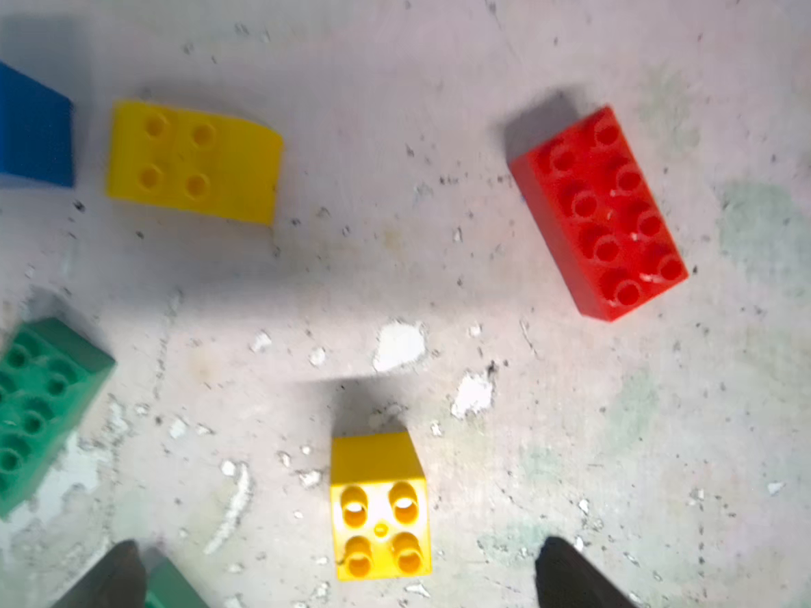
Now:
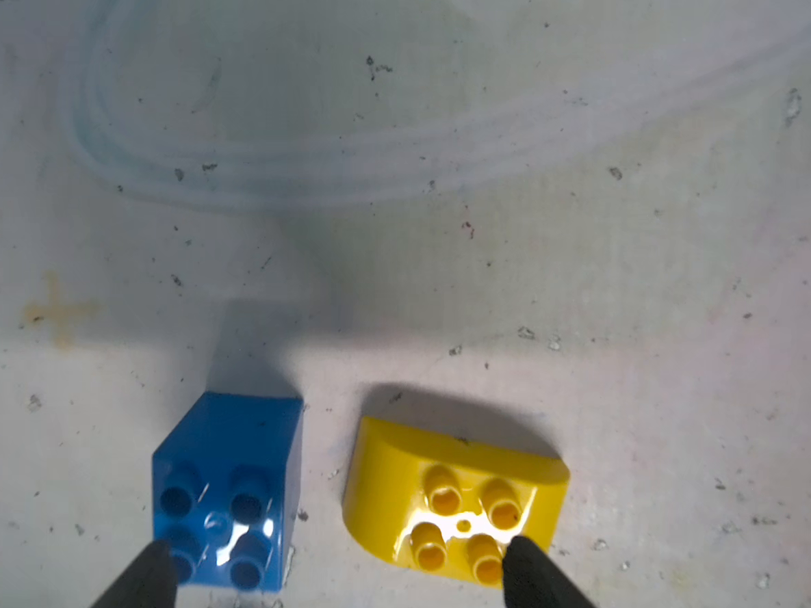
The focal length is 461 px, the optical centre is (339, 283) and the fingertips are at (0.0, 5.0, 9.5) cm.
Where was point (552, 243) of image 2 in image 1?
out of view
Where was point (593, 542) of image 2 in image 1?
[317, 211]
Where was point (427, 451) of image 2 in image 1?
[151, 106]
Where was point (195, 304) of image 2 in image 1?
out of view
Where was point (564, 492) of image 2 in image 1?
[281, 159]
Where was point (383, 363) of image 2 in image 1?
[133, 63]
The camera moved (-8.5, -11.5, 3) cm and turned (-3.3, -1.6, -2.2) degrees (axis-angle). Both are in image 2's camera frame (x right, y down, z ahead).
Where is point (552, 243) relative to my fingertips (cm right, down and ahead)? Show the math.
In image 1: out of view, so can't triangulate
Depth ~ 13.6 cm
Right of the camera = (x - centre x) * depth / focal length = (552 - 339) * 13.6 / 461 = 6.3 cm
Down from the camera = (y - centre y) * depth / focal length = (243 - 283) * 13.6 / 461 = -1.2 cm
From the fingertips = (right, down, depth) - fingertips = (6.3, -1.2, 13.6) - (0.0, 5.0, 9.5) = (6.3, -6.2, 4.1) cm
Between the fingers? no
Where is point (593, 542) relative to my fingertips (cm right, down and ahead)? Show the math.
In image 1: (317, 211)
Lens distortion: small
With the camera's turn undone = (317, 211) rotated by (3.3, 1.6, 2.2) degrees = (333, 183)
Parallax in y = 183 - 542 = -359 px
Pixels from centre = 183 - 283 = -100 px
Depth = (focal length * move down - pixels from centre * move ahead) / parallax = (461 * (-11.5) - (-100) * 3) / (-359) = (-5301.5 - (-300)) / (-359) = -5001.5 / (-359) = 13.9 cm
Right of the camera ~ 7.7 cm
Down from the camera ~ 7.3 cm
From the fingertips = (right, down, depth) - fingertips = (7.7, 7.3, 13.9) - (0.0, 5.0, 9.5) = (7.7, 2.3, 4.4) cm
Between the fingers? no
